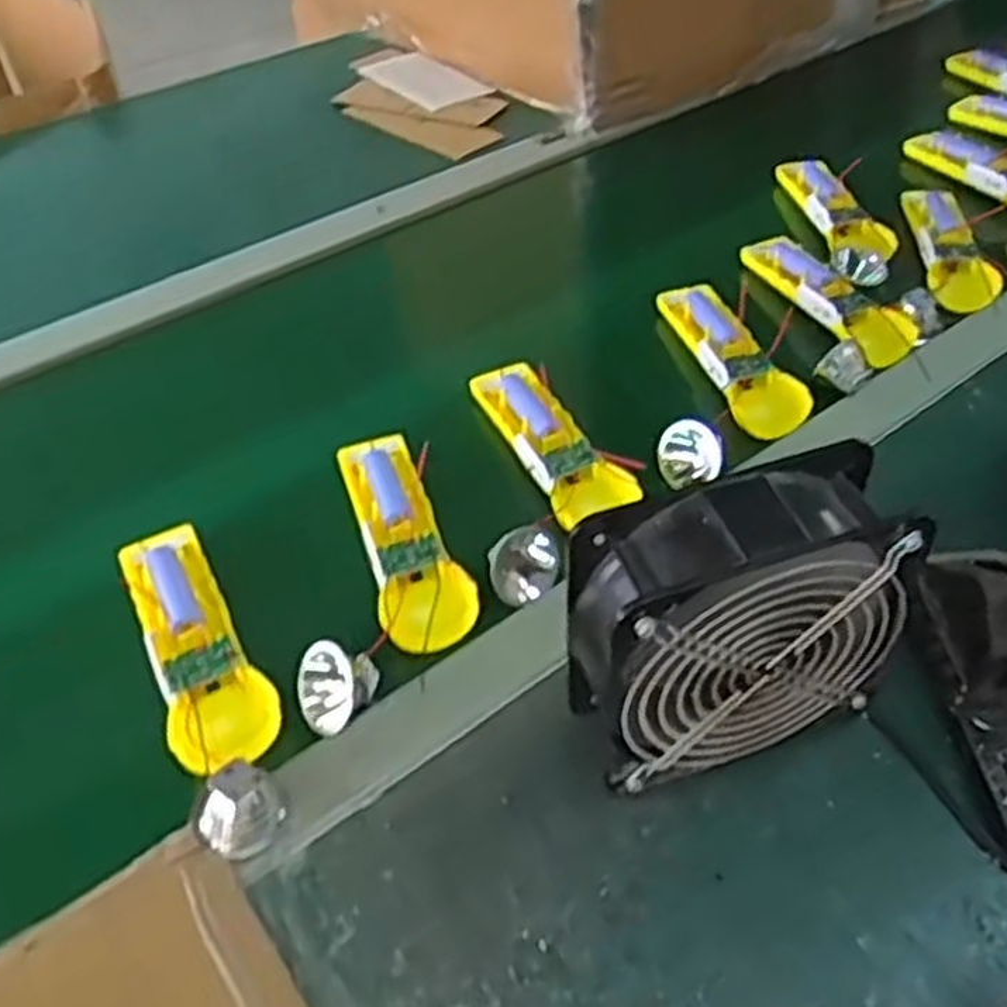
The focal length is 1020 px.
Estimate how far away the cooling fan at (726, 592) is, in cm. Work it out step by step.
Edges: (566, 649), (930, 538)
Real size ≈ 18.1 cm
Apparent size = √((930 - 566)² + (649 - 538)²) = 381 px
Distance = focal length · real size / apparent size = 1020 · 18.1 / 381 = 48.5 cm
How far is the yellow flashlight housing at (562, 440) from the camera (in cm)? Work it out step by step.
Edges: (505, 366), (605, 512)
Real size ≈ 11.7 cm
Apparent size = √((605 - 505)² + (512 - 366)²) = 177 px
Distance = focal length · real size / apparent size = 1020 · 11.7 / 177 = 67.4 cm
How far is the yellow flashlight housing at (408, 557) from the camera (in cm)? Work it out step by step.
Edges: (384, 436), (440, 652)
Real size ≈ 13.3 cm
Apparent size = √((440 - 384)² + (652 - 436)²) = 223 px
Distance = focal length · real size / apparent size = 1020 · 13.3 / 223 = 60.8 cm
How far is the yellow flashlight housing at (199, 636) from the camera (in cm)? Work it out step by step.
Edges: (166, 530), (236, 763)
Real size ≈ 13.2 cm
Apparent size = √((236 - 166)² + (763 - 530)²) = 243 px
Distance = focal length · real size / apparent size = 1020 · 13.2 / 243 = 55.4 cm
